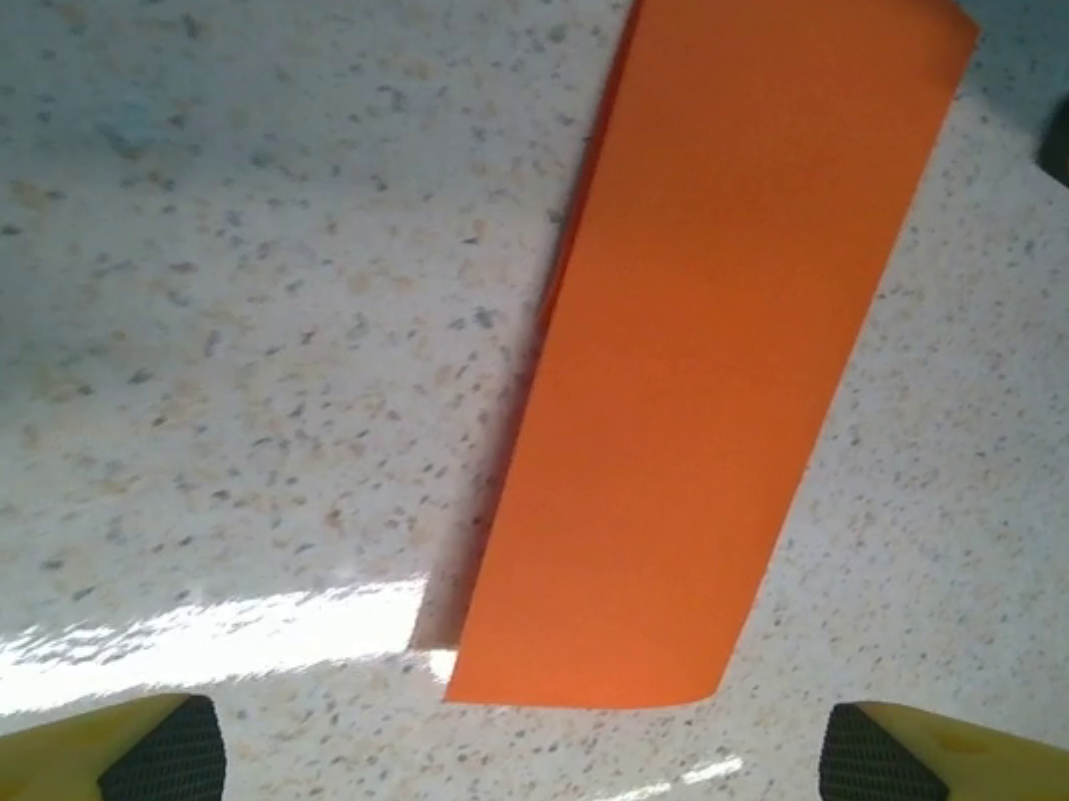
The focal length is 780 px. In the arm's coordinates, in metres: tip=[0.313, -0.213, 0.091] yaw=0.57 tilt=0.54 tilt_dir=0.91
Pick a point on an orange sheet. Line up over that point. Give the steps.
Orange sheet: at (778, 106)
Where the gripper would land: (331, 516)
Offset right in the picture ≈ 0.112 m
Offset up in the picture ≈ 0.085 m
Picture right, in the arm's axes = (cos(yaw), sin(yaw)) = (cos(0.57), sin(0.57)) = (0.842, 0.540)
Picture up, in the arm's axes = (-sin(yaw), cos(yaw)) = (-0.540, 0.842)
Move = offset right × picture right + offset up × picture up = 0.112 × (0.842, 0.540) + 0.085 × (-0.540, 0.842) = (0.048, 0.132) m
Target = tip + move = (0.313, -0.213) + (0.048, 0.132) = (0.361, -0.081) m
Length of the move = √(0.048² + 0.132²) = 0.140 m
Lined up before moving (within 0.02 m)? 0.140 ≥ 0.02, so no
